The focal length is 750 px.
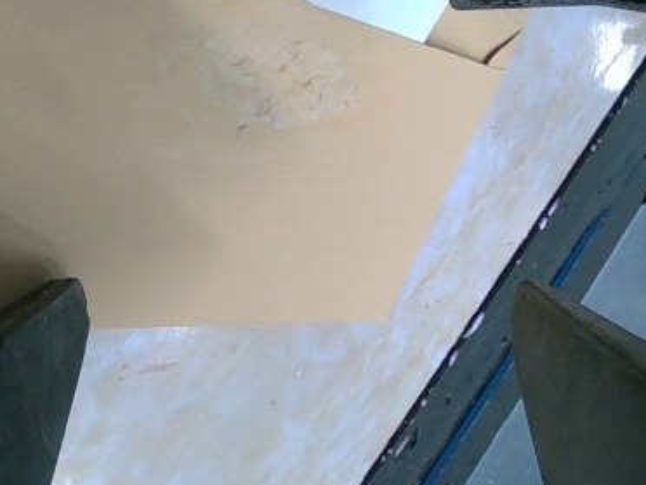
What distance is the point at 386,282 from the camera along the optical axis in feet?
0.851

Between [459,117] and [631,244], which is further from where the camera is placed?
[631,244]

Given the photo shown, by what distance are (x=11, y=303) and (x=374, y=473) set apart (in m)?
0.238

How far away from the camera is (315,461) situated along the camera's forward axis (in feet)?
0.923

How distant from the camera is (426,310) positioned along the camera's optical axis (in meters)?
0.298

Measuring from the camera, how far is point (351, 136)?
20.4 centimetres

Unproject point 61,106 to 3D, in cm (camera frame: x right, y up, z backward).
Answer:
(-4.6, 2.4, -13.0)

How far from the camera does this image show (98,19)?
12.8 centimetres

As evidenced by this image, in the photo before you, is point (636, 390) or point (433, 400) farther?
point (433, 400)

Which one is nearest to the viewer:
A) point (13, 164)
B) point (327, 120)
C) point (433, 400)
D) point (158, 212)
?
point (13, 164)

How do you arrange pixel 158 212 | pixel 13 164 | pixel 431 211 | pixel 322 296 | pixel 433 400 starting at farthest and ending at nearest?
pixel 433 400 > pixel 431 211 > pixel 322 296 > pixel 158 212 > pixel 13 164

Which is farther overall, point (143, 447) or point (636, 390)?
point (143, 447)

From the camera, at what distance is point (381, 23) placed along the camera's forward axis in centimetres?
19.0

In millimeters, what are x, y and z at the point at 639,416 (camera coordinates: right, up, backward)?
(39, -21, -95)

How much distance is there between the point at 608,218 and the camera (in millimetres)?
422

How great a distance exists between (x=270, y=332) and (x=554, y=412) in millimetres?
107

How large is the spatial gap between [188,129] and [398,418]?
207 millimetres

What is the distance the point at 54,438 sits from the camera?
0.443 feet

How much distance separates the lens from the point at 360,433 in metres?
0.304

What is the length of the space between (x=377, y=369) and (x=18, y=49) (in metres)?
0.199

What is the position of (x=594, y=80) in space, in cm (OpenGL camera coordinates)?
(11.9, 7.1, -33.0)

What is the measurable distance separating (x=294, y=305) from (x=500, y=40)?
0.109 m

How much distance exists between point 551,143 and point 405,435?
0.470 ft
